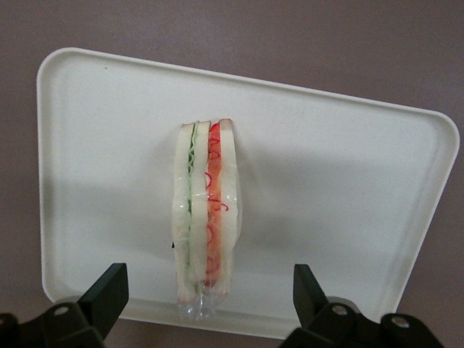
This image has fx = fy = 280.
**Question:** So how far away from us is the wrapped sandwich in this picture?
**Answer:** 7.7 inches

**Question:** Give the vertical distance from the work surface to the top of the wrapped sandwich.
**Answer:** 3.8 inches

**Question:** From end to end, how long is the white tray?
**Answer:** 15.2 inches

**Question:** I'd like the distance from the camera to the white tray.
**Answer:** 10.9 inches

